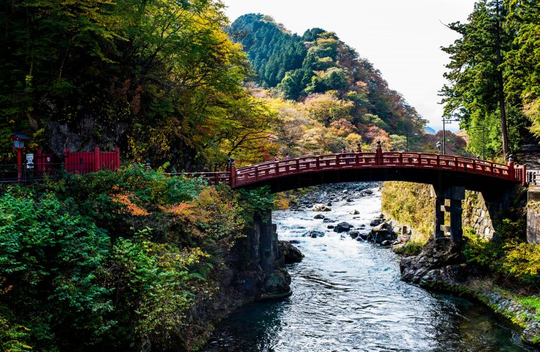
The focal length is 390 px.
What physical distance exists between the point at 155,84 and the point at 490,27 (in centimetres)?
2455

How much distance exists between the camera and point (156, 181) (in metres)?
17.2

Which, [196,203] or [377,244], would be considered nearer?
[196,203]

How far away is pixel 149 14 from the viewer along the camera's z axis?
2691 centimetres

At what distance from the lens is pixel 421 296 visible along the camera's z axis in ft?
76.3

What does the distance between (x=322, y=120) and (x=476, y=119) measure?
35.4 m

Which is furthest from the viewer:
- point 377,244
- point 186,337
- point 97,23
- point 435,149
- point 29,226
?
point 435,149

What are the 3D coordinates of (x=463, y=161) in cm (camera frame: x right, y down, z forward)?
(1317, -96, 2677)

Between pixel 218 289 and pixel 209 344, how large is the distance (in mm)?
3221

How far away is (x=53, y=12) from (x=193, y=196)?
11772mm

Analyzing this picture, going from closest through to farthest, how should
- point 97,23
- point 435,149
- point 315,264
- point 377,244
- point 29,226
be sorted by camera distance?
1. point 29,226
2. point 97,23
3. point 315,264
4. point 377,244
5. point 435,149

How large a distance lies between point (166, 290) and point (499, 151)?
33572 mm

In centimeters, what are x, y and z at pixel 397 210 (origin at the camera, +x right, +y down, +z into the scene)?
(1272, 341, 3906)

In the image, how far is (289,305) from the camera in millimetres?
21672

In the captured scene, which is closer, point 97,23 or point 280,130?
point 97,23

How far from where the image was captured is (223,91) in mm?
28016

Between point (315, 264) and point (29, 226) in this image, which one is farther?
point (315, 264)

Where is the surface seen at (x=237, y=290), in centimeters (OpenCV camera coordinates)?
(-180, 633, 2178)

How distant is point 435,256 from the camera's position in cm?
2633

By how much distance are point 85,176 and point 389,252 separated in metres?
24.8

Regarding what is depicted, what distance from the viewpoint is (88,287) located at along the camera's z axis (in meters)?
12.4

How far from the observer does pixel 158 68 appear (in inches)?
1056

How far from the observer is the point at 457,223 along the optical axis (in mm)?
27250
